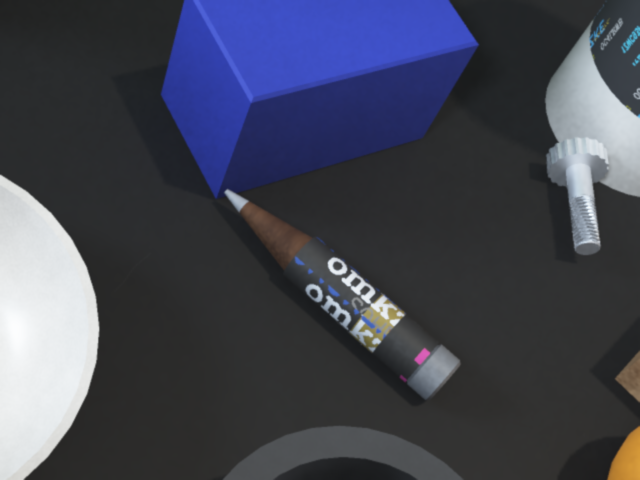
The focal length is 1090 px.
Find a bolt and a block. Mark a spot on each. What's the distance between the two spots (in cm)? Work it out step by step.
Bolt: pixel (578, 176), depth ≈ 42.9 cm
Block: pixel (307, 81), depth ≈ 35.7 cm
Difference in the image plane ≈ 10.9 cm
Depth difference = 42.9 - 35.7 = 7.2 cm
Total distance = √(difference in the image plane² + depth difference²) = √(10.9² + 7.2²) = 13.1 cm
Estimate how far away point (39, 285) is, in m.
0.342
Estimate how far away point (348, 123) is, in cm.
39.4
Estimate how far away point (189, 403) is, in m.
0.353
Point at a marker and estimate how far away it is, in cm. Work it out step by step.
Position in the image: (353, 302)
Opposite edges: (226, 190), (445, 382)
Apparent span = √((445 - 226)² + (382 - 190)²) = 291 px
Physical span ≈ 10.2 cm
Distance from the camera = focal length · physical span / apparent span = 1090 · 10.2 / 291 = 38.2 cm
